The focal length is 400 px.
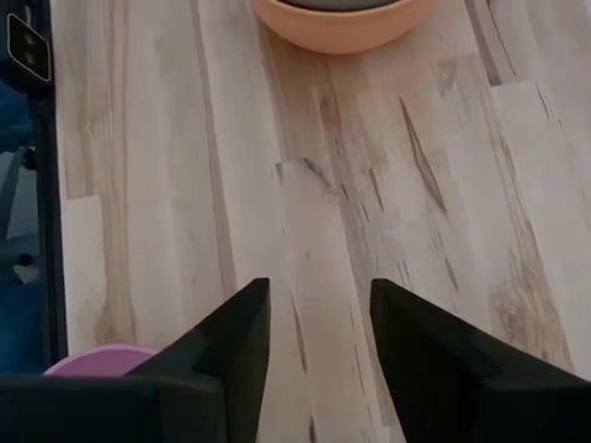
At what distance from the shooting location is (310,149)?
32.0cm

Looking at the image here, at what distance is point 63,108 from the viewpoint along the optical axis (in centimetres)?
34.7

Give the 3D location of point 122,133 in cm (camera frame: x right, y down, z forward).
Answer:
(-14.9, -7.6, 33.7)

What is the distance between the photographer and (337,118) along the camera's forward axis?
1.061 ft

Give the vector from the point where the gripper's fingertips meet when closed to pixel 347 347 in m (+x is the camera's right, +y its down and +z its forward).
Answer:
(0.030, 0.072, 0.179)

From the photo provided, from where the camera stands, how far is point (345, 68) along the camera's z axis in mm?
332

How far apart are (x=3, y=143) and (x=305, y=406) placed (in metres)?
0.66

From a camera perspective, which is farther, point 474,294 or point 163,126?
point 163,126

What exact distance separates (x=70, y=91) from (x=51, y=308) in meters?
0.19

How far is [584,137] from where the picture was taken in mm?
304

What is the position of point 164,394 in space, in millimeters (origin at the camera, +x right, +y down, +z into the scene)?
(-11, 15, 34)

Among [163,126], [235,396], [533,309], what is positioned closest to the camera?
[235,396]

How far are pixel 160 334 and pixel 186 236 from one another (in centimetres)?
7.7

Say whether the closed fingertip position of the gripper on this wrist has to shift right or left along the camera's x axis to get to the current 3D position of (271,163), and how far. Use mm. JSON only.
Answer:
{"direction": "left", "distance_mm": 27}

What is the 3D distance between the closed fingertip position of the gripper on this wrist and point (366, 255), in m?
0.20

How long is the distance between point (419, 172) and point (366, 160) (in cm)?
4.1

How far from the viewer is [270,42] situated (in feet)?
1.12

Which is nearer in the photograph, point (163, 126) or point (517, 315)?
point (517, 315)

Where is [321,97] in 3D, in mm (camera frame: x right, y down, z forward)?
(21, -101, 328)

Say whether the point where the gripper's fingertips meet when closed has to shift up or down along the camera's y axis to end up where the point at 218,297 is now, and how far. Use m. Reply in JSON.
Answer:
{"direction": "down", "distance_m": 0.038}

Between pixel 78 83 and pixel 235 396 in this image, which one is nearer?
pixel 235 396

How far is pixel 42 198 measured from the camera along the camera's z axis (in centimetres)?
33.2

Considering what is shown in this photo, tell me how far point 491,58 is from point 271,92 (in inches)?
7.03

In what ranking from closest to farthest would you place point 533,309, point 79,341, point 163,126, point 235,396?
1. point 235,396
2. point 533,309
3. point 79,341
4. point 163,126

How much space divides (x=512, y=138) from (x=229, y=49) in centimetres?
24.1

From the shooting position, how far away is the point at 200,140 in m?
0.33

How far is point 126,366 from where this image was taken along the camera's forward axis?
237mm
